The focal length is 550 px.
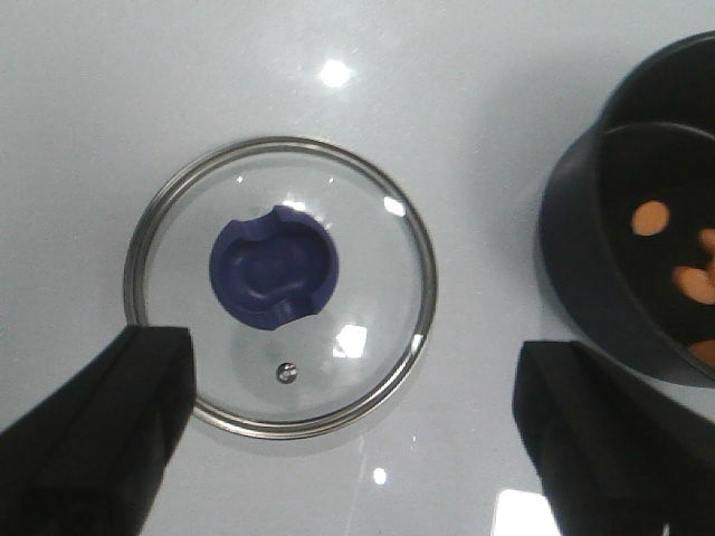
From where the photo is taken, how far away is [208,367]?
30.3 cm

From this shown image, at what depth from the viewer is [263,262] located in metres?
0.266

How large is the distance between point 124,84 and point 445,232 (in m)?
0.216

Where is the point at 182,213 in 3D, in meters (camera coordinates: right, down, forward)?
(-0.103, -0.017, 0.322)

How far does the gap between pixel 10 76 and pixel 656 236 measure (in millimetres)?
400

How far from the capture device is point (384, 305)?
31.4cm

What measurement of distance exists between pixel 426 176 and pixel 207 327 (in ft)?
0.510

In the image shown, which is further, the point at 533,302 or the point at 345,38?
the point at 345,38

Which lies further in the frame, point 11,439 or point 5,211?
point 5,211

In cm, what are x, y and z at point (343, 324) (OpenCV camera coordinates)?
(-0.8, 4.6, 31.1)

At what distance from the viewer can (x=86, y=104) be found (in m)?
0.335

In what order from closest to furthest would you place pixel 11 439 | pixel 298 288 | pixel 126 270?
pixel 11 439, pixel 298 288, pixel 126 270

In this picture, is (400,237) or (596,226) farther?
(400,237)

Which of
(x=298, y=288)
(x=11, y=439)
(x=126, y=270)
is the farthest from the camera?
(x=126, y=270)

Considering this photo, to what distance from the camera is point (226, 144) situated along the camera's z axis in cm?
33.3

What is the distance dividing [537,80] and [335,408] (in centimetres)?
23.5

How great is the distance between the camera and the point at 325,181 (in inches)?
12.96

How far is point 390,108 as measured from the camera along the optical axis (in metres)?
0.342

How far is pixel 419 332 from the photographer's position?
0.309 m

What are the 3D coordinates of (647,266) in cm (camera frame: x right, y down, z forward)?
(16.7, 1.3, 32.0)

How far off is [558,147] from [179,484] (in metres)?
0.289

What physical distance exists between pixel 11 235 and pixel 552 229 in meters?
0.305

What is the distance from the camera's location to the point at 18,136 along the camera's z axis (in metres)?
0.329
